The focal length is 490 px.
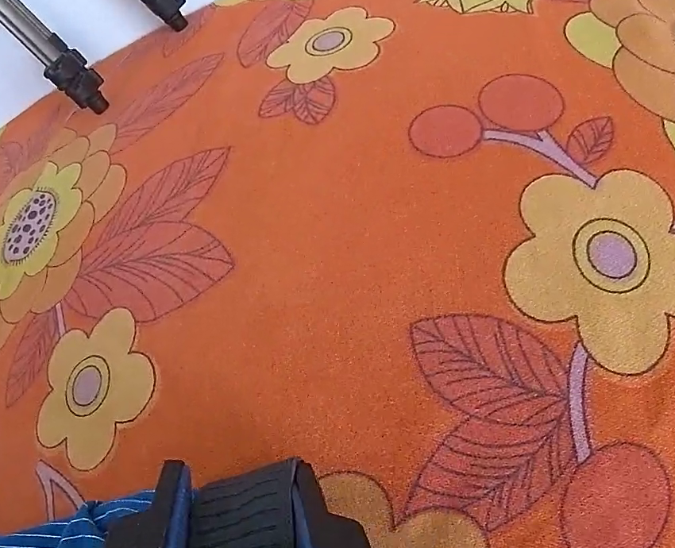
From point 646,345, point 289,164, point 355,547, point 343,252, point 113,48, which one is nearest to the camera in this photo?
point 355,547

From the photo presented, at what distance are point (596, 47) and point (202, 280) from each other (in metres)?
0.20

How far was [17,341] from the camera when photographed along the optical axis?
0.710 feet

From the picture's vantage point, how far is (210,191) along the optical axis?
212 millimetres

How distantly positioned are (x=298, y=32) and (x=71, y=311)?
0.646 ft

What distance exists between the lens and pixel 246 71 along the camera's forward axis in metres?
0.25

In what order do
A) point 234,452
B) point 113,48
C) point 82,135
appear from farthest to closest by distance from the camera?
point 113,48 → point 82,135 → point 234,452

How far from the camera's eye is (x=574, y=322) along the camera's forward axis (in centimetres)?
13.1

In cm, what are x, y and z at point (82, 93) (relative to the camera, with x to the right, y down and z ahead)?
(-16.2, -12.9, 28.1)

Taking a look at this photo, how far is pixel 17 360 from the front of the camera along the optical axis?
209 mm

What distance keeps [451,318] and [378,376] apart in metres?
0.03

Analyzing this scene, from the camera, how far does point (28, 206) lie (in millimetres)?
286

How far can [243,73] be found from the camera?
25.4cm

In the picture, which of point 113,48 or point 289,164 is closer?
point 289,164

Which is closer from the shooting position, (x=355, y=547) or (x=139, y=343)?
(x=355, y=547)

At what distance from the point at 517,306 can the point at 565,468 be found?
49 millimetres

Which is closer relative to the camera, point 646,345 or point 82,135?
point 646,345

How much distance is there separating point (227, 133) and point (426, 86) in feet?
0.32

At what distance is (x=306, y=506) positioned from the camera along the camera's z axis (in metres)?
0.09

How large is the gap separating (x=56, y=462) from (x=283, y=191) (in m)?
0.15

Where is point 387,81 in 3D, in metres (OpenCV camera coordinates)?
(0.025, -0.087, 0.209)

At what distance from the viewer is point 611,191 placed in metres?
0.15

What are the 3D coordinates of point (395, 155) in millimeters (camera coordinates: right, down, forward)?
(23, -46, 185)
